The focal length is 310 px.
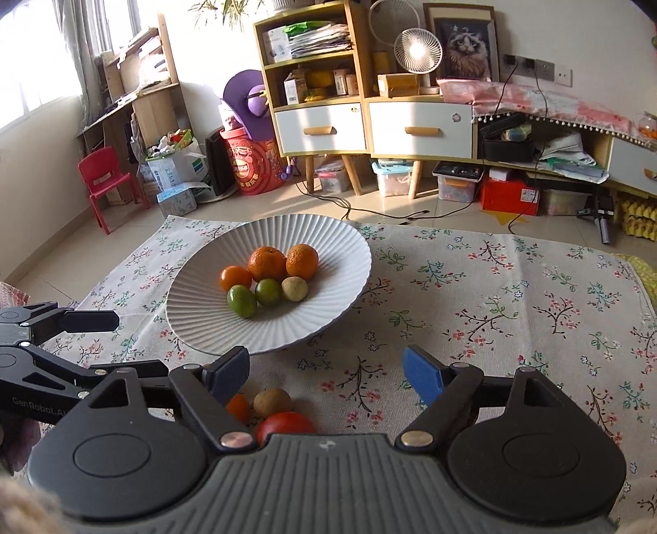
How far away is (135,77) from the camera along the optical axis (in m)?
1.523

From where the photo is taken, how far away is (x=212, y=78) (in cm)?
132.0

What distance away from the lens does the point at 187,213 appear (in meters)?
1.419

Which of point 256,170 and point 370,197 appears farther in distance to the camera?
point 256,170

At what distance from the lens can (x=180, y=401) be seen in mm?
70

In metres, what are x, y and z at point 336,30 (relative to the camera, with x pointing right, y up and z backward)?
(0.035, 0.845, -0.782)

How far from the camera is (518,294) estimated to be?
25.6 cm

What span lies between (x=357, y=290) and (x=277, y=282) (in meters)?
0.088

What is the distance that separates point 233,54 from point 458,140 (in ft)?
3.862

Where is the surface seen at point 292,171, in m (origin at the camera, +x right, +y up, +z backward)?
(-0.147, 0.467, -1.264)

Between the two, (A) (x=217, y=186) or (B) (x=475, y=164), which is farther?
(A) (x=217, y=186)

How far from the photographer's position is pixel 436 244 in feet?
1.112

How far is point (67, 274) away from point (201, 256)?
5.054 ft

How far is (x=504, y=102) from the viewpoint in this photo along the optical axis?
74.2cm

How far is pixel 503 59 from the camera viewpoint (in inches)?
31.37

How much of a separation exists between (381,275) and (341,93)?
1.045 metres

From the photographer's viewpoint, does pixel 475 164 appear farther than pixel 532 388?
Yes

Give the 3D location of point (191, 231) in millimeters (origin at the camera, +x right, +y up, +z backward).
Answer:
(-231, 82, -486)

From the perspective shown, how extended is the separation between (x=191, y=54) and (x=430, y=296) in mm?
1809

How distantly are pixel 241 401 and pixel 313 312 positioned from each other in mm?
98

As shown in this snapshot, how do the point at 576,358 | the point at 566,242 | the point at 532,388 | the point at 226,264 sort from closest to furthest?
1. the point at 532,388
2. the point at 576,358
3. the point at 226,264
4. the point at 566,242

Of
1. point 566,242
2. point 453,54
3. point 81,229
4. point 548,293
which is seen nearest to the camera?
point 548,293

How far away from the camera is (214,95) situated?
1391 mm
